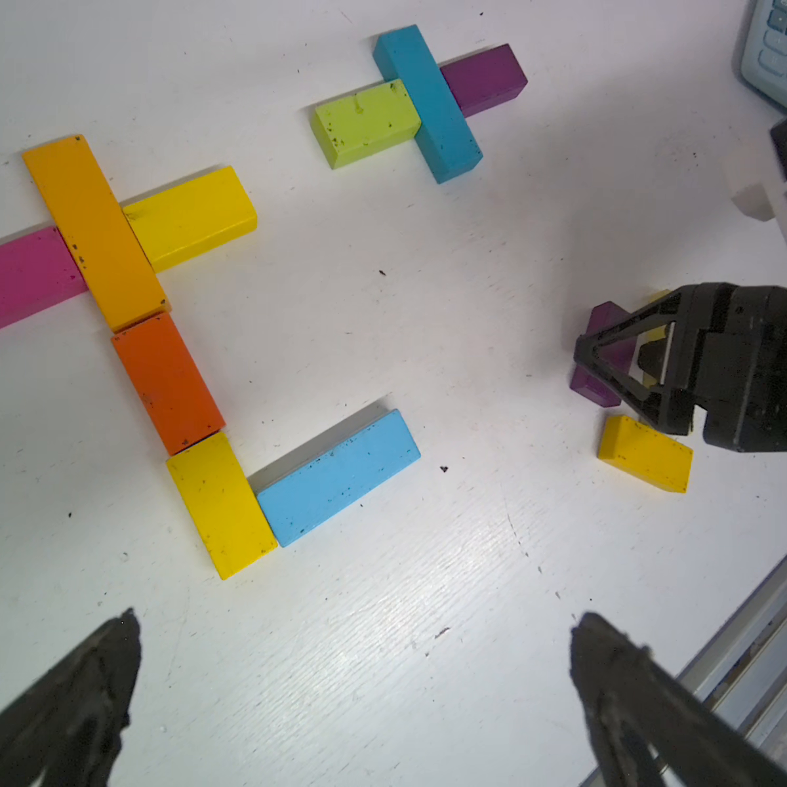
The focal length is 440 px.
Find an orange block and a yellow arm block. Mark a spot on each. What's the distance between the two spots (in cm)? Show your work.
Orange block: at (169, 381), depth ≈ 21.4 cm
Yellow arm block: at (191, 219), depth ≈ 22.7 cm
Difference in the image plane ≈ 7.8 cm
Depth difference = 22.7 − 21.4 = 1.3 cm
Distance = √(difference in the image plane² + depth difference²) = √(7.8² + 1.3²) = 7.9 cm
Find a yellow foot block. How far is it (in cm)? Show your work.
Pixel: (223, 503)
Edges: (193, 445), (250, 563)
Apparent size = √((250 − 193)² + (563 − 445)²) = 131 px
True size ≈ 6.0 cm
Depth = focal length × true size / apparent size = 440 × 6.0 / 131 = 20.2 cm
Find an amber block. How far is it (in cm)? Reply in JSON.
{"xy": [93, 231], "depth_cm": 21.4}
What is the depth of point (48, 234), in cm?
20.9
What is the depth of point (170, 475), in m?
0.221
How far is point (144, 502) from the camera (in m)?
0.217
